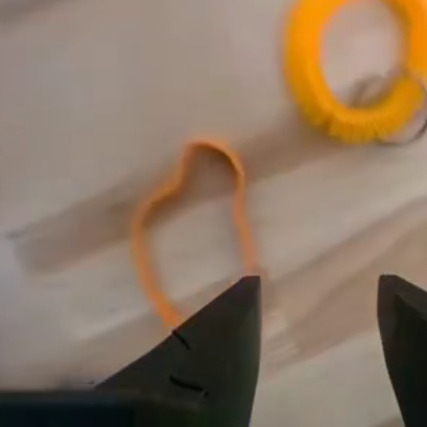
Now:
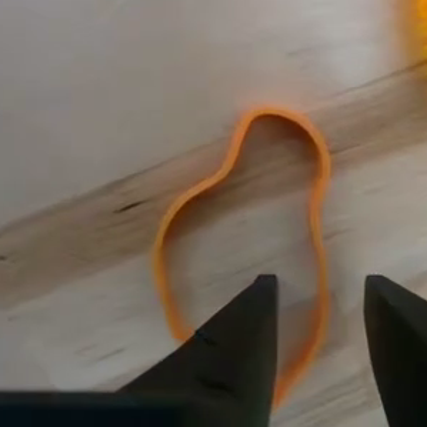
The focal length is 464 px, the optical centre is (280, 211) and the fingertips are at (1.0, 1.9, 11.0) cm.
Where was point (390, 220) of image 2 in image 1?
[295, 214]
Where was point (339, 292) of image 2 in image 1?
[265, 267]
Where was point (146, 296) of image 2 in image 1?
[130, 269]
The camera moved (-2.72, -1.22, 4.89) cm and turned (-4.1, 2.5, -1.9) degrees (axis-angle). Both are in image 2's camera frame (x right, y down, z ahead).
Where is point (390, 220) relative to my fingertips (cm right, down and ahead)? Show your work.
Same point in image 1: (295, 214)
Lens distortion: small
Corrected for the turn = (295, 214) rotated by (4.1, -2.5, 1.9) degrees = (275, 181)
Parallax in x = 275 - 390 = -115 px
Pixels from centre = 275 - 280 = -5 px
Depth = (focal length * move right - pixels from centre * move ahead) / parallax = (464 * (-2.72) - (-5) * 4.89) / (-115) = (-1262.08 - (-24.45)) / (-115) = -1237.63 / (-115) = 10.8 cm
Right of the camera = (x - centre x) * depth / focal length = (390 - 280) * 10.8 / 464 = 2.6 cm
Down from the camera = (y - centre y) * depth / focal length = (220 - 211) * 10.8 / 464 = 0.2 cm
Offset = (right, down, depth) - fingertips = (2.6, 0.2, 10.8) - (1.0, 1.9, 11.0) = (1.6, -1.7, -0.2) cm
Between the fingers? maybe
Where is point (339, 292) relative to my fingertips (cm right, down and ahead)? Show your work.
Same point in image 1: (265, 267)
Lens distortion: small
Corrected for the turn = (265, 267) rotated by (4.1, -2.5, 1.9) degrees = (244, 233)
Parallax in x = 244 - 339 = -95 px
Pixels from centre = 244 - 280 = -36 px
Depth = (focal length * move right - pixels from centre * move ahead) / parallax = (464 * (-2.72) - (-36) * 4.89) / (-95) = (-1262.08 - (-176.04)) / (-95) = -1086.04 / (-95) = 11.4 cm
Right of the camera = (x - centre x) * depth / focal length = (339 - 280) * 11.4 / 464 = 1.4 cm
Down from the camera = (y - centre y) * depth / focal length = (292 - 211) * 11.4 / 464 = 2.0 cm
Offset = (right, down, depth) - fingertips = (1.4, 2.0, 11.4) - (1.0, 1.9, 11.0) = (0.4, 0.1, 0.4) cm
Between the fingers? yes
